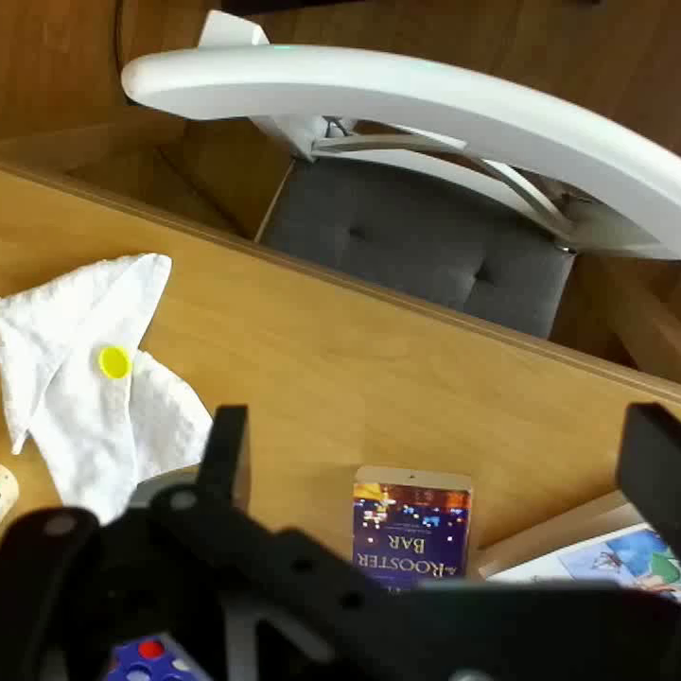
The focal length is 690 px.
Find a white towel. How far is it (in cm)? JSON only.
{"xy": [117, 428], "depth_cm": 66.1}
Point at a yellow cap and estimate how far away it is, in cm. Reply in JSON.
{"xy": [113, 357], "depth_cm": 62.9}
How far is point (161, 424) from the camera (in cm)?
65.0
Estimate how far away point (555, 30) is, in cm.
118.0
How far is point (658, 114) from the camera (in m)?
1.201
